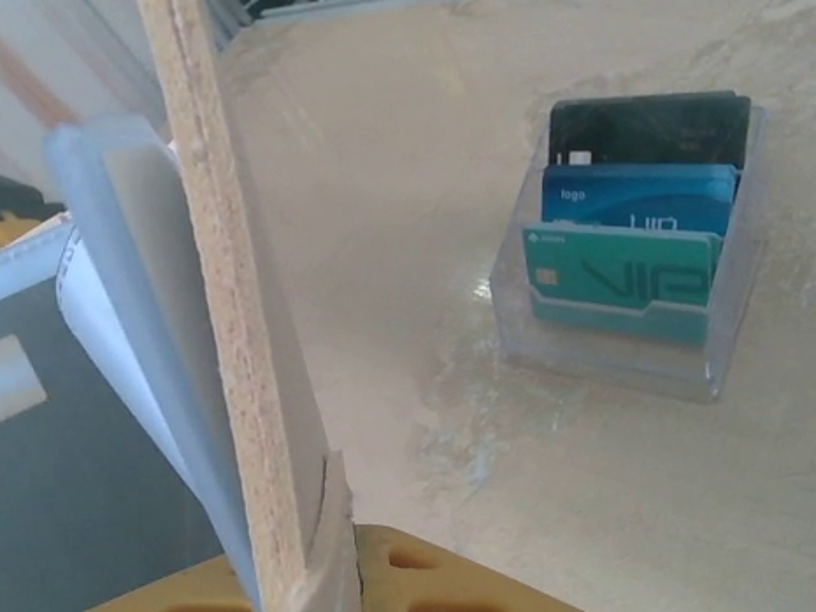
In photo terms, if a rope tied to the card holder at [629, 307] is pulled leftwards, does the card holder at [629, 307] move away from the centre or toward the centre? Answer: toward the centre
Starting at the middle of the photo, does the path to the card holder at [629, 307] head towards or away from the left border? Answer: away from
